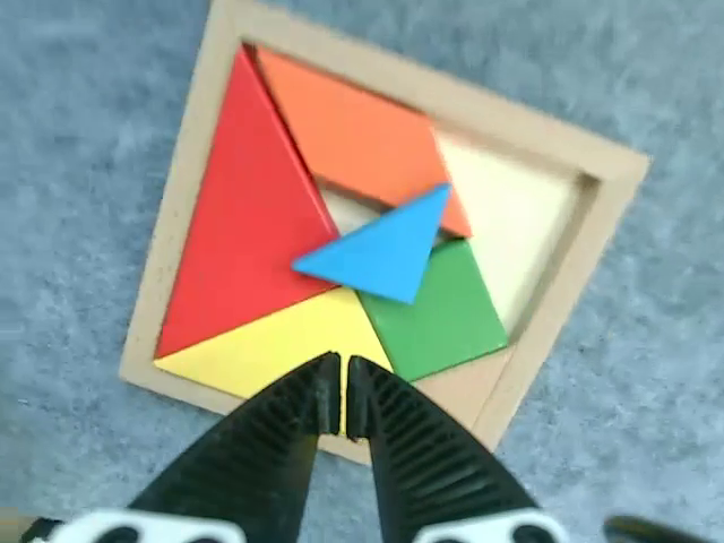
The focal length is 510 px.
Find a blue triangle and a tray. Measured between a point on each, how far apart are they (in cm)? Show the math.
Blue triangle: pixel (379, 249), depth ≈ 13.8 cm
Tray: pixel (618, 191), depth ≈ 13.9 cm
Gap in the image plane ≈ 6.6 cm
Depth gap = 13.9 − 13.8 = 0.1 cm
Total distance = √(gap in the image plane² + depth gap²) = √(6.6² + 0.1²) = 6.6 cm
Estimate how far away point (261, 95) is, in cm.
13.2
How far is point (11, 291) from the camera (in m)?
0.163
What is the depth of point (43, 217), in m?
0.155
